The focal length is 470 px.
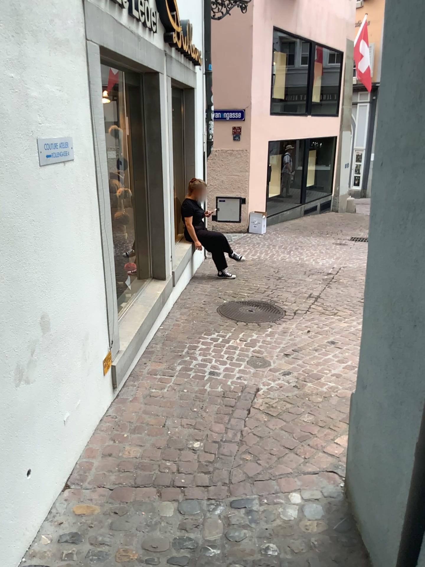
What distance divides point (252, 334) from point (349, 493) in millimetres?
2275

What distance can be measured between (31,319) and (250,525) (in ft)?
4.32

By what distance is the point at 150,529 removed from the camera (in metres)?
2.07

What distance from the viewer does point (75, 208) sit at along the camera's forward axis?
7.93 feet

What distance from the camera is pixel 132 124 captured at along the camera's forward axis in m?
4.20

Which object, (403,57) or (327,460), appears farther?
(327,460)

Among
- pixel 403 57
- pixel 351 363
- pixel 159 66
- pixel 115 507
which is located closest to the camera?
pixel 403 57

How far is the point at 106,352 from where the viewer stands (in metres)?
3.03

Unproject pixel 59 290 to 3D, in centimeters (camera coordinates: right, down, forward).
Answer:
(-71, 6, 221)

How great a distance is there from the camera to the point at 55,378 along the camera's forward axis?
218 centimetres

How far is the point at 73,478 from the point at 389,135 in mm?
2133

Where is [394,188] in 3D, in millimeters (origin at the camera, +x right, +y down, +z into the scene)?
(615, -300, 1588)

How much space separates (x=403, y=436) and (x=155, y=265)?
338 centimetres

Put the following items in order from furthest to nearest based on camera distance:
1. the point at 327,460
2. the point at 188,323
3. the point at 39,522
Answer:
the point at 188,323 > the point at 327,460 > the point at 39,522

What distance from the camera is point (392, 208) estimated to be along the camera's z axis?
1.61 m

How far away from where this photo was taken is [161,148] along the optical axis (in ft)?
14.4

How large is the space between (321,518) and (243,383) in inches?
53.6

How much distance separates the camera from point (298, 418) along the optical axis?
2916mm

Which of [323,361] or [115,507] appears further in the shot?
[323,361]

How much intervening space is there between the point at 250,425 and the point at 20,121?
6.84ft

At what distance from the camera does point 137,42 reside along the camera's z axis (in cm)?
339

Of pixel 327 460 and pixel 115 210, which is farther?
pixel 115 210

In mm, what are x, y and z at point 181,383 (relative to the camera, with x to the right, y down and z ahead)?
(-218, 766, 3406)
